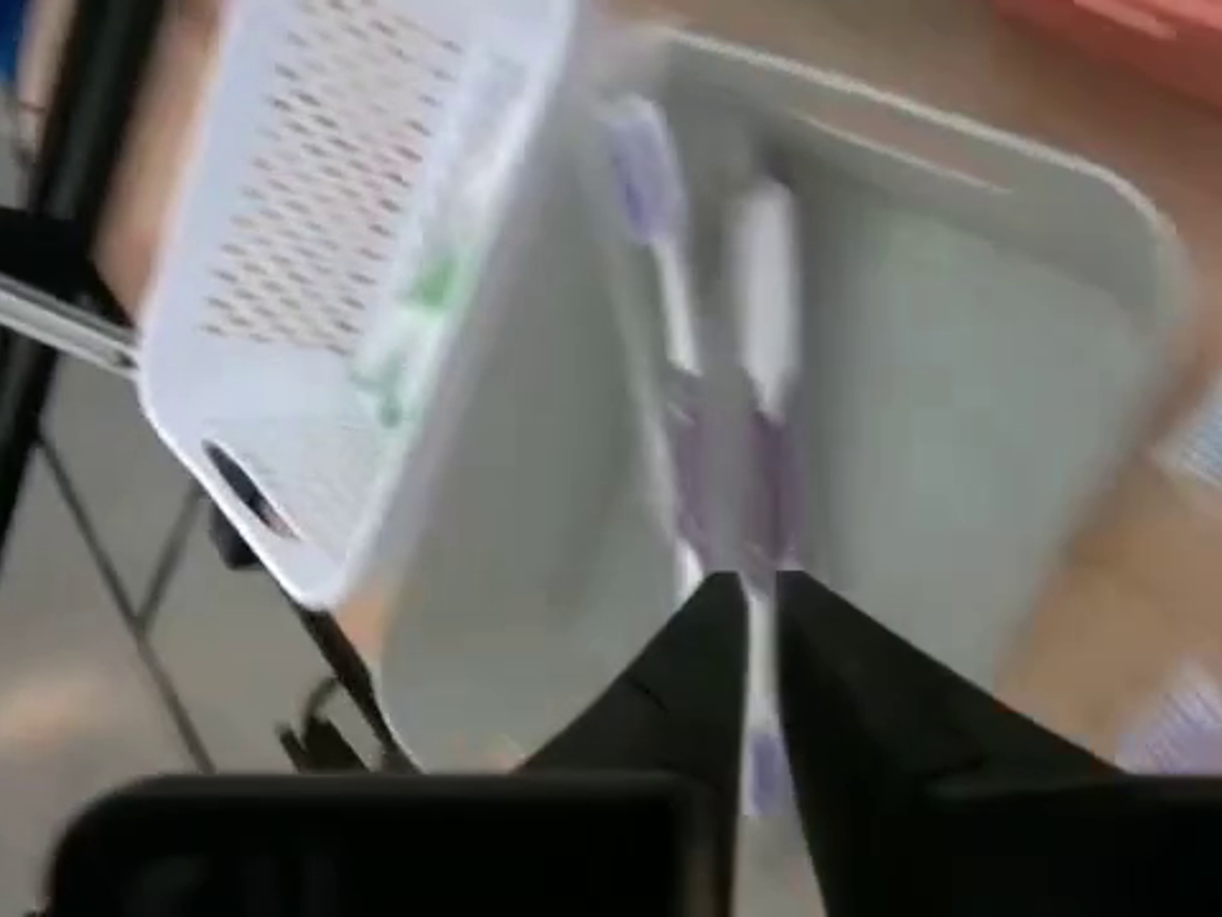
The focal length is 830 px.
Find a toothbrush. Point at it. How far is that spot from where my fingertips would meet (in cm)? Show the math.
Where the fingertips would meet: pixel (750, 604), depth ~ 10.9 cm
Toothbrush: pixel (647, 166), depth ~ 20.1 cm
Forward = object depth - fingertip depth = 20.1 - 10.9 = 9.2 cm
Right of the fingertips ~ -1.6 cm
Down from the fingertips ~ -9.1 cm
Distance = sqrt(forward**2 + right**2 + down**2) = sqrt(9.2**2 + (-1.6)**2 + (-9.1)**2) = 13.0 cm
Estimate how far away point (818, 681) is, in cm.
8.2
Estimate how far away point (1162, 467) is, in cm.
19.6
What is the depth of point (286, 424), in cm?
32.9
